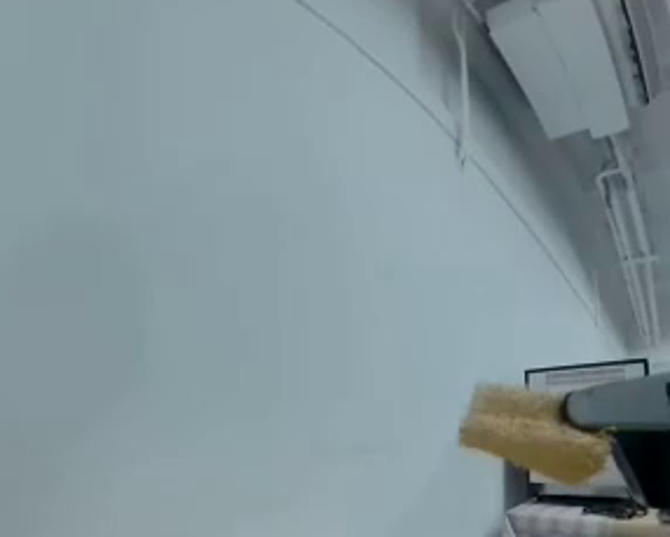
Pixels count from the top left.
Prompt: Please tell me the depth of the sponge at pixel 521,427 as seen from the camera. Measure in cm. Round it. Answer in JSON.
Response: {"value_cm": 16}

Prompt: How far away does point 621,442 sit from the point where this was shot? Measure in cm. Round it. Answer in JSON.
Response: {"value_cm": 15}

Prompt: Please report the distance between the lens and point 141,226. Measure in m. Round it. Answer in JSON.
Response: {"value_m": 0.57}

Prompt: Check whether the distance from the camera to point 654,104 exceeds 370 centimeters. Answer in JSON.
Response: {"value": false}

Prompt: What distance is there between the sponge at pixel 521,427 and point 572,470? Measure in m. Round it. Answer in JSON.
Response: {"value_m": 0.04}

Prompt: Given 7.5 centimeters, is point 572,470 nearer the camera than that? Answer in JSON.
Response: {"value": false}

